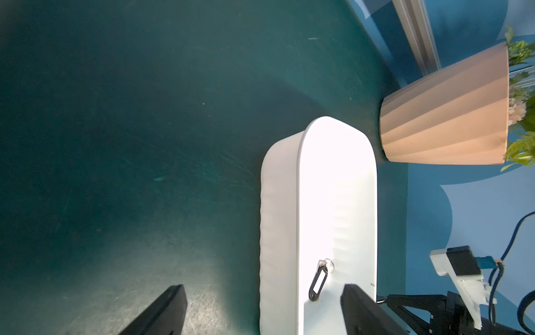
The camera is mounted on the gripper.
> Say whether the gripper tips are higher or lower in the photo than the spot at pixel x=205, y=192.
lower
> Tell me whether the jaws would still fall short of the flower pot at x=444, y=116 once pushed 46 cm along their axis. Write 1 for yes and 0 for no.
0
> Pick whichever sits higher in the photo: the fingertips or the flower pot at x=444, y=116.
the flower pot at x=444, y=116
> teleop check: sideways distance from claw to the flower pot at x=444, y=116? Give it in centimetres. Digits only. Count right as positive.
30.9
